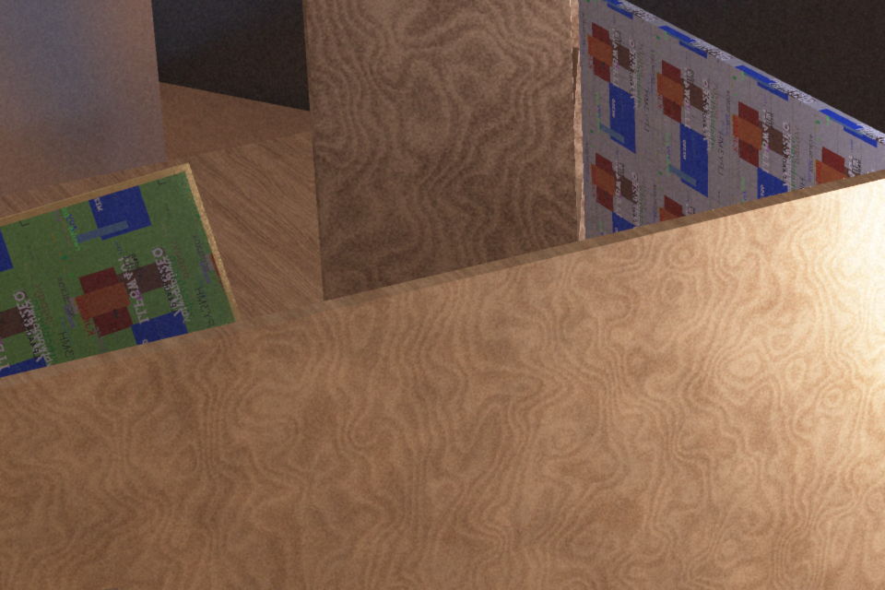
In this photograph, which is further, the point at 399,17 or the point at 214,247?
the point at 214,247

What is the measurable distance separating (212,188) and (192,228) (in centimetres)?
49.4

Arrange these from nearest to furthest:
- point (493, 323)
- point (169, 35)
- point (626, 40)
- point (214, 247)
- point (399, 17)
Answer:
point (493, 323) < point (399, 17) < point (214, 247) < point (626, 40) < point (169, 35)

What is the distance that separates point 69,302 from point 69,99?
1647 millimetres

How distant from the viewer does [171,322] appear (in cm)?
320.1

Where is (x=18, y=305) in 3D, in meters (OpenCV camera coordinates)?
(-0.481, 0.012, 3.104)

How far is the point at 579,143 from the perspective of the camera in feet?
9.40

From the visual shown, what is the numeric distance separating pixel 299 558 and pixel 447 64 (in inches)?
20.89

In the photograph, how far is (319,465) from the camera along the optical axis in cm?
230.3

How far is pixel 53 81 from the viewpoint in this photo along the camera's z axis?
470.8 centimetres

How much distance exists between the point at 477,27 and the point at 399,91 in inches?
3.89

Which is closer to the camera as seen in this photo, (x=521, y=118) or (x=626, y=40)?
(x=521, y=118)

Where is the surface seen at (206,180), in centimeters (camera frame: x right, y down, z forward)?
(-32.4, -15.7, 375.3)

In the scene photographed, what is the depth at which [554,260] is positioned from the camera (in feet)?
7.67

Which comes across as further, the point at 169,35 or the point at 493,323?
the point at 169,35

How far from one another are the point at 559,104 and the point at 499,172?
0.09 meters

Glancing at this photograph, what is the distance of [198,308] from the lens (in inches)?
126.85

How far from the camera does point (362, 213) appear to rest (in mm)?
2658

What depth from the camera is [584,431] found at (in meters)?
2.41

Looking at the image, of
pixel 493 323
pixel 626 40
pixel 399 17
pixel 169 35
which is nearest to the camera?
pixel 493 323

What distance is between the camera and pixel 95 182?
12.348 ft

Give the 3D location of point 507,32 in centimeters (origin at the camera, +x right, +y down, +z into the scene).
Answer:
(6.1, -24.7, 257.4)

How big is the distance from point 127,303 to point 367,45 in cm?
70.1
